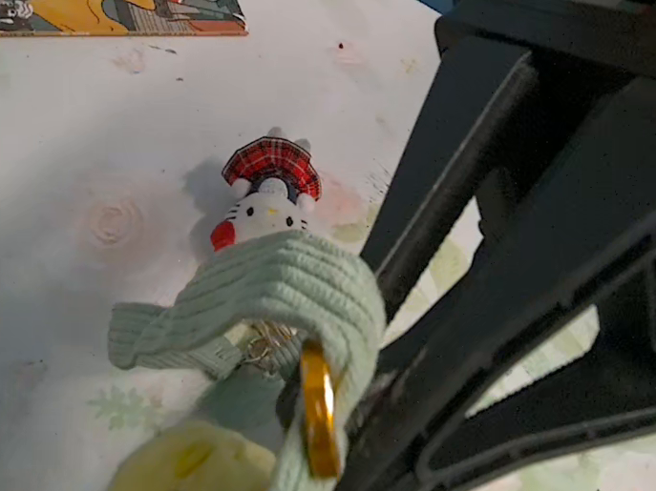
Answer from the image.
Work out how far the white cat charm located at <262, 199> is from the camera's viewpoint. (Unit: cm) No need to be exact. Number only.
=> 38
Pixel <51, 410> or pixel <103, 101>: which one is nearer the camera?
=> pixel <51, 410>
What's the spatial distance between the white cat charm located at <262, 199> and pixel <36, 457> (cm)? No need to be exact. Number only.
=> 17
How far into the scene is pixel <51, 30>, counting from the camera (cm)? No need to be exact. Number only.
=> 45
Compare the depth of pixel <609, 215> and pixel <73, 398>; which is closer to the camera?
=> pixel <609, 215>
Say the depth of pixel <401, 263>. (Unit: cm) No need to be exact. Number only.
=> 12
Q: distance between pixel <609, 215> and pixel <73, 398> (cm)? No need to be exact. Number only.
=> 29
